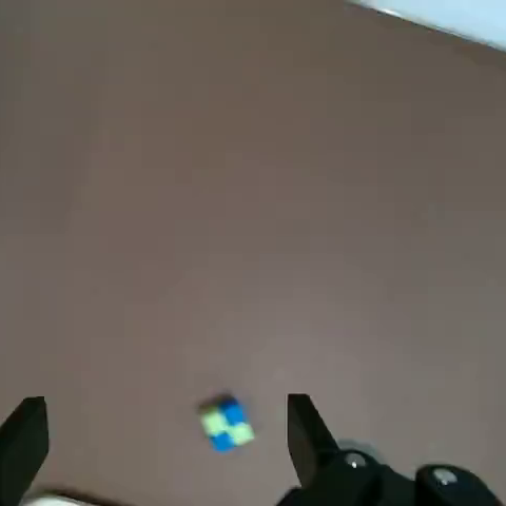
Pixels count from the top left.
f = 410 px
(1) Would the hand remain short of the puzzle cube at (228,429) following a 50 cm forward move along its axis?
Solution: nope
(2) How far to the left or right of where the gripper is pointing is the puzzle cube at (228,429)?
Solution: right by 4.5 cm
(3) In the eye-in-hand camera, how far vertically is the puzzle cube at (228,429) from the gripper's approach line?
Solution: down by 16.2 cm
